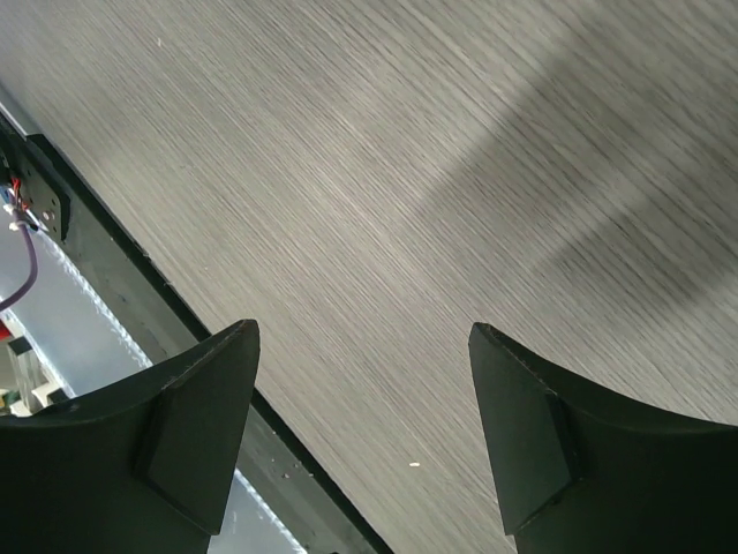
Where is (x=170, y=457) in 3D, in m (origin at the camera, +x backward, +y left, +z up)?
(-0.085, 0.038, -0.034)

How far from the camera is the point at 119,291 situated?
430mm

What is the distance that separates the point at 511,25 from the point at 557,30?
1.5cm

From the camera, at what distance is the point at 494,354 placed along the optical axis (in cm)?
12.1

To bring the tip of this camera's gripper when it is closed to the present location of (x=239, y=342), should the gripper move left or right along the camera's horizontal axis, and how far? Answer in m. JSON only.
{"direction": "left", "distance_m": 0.034}

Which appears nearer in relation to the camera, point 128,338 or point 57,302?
point 128,338

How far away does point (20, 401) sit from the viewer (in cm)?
88.3

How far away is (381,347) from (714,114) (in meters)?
0.17

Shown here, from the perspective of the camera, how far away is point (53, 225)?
44.4 cm

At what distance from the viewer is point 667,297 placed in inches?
5.97

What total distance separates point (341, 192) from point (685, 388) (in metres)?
0.16

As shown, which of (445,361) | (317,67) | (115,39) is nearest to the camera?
(317,67)

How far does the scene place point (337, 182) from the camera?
0.22 meters

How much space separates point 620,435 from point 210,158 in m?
0.26

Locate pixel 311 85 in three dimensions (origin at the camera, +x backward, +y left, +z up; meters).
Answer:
(-0.201, 0.026, 0.085)

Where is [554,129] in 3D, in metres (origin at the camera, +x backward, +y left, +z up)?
(-0.150, -0.061, 0.049)

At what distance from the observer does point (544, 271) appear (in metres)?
0.17

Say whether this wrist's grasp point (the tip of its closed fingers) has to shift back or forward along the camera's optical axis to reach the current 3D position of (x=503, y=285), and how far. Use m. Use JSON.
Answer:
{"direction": "forward", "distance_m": 0.037}

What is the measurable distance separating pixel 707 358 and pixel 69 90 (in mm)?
416

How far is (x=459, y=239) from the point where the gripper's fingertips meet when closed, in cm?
6.6

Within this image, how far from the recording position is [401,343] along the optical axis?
0.24 meters

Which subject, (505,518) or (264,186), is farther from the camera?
(264,186)

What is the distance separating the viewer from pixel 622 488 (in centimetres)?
6.1

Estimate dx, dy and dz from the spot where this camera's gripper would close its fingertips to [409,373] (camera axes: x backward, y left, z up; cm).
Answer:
(-9.3, -2.4, -3.4)

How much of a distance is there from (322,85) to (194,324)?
25.2 centimetres

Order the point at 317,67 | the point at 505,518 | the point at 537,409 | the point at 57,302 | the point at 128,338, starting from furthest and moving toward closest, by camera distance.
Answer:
the point at 57,302 > the point at 128,338 > the point at 317,67 > the point at 505,518 > the point at 537,409

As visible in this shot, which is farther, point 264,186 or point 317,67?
point 264,186
